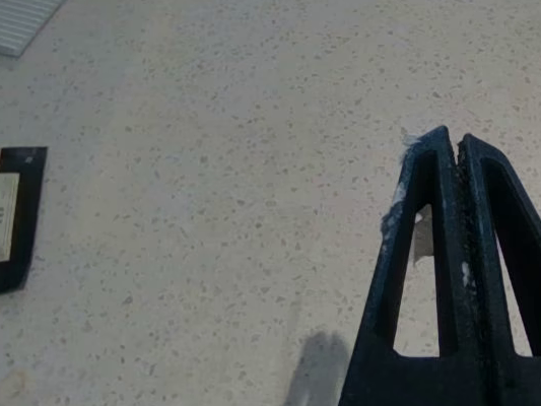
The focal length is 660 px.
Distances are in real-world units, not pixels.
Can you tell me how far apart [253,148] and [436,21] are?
145 millimetres

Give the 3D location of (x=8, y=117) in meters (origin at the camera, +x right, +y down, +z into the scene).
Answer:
(-0.154, -0.053, 0.420)

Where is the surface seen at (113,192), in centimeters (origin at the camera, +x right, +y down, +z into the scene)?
(-8.4, -0.7, 37.8)

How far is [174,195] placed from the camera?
369mm

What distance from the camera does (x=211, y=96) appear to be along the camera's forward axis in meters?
0.398

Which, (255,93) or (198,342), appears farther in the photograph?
(255,93)

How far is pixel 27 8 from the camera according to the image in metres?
0.457

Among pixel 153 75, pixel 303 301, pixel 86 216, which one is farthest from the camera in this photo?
pixel 153 75

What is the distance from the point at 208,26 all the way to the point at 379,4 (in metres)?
0.112

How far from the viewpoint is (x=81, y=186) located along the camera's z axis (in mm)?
383

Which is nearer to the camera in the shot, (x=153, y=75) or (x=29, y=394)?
(x=29, y=394)

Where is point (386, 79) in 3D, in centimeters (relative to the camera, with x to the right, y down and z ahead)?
(7.0, -7.5, 38.3)

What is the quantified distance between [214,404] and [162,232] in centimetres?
9.6

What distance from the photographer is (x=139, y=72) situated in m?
0.419

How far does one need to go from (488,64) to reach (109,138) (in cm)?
22.9

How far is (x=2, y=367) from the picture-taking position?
1.114 feet

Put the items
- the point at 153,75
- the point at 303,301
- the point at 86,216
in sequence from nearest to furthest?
the point at 303,301 → the point at 86,216 → the point at 153,75

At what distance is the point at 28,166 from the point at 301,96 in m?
0.159

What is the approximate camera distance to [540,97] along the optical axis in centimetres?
35.7

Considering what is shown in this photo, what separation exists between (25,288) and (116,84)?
13.4cm

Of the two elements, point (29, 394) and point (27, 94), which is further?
point (27, 94)

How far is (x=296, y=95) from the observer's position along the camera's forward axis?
38.8 centimetres

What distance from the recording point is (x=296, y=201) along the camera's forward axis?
35.2 centimetres
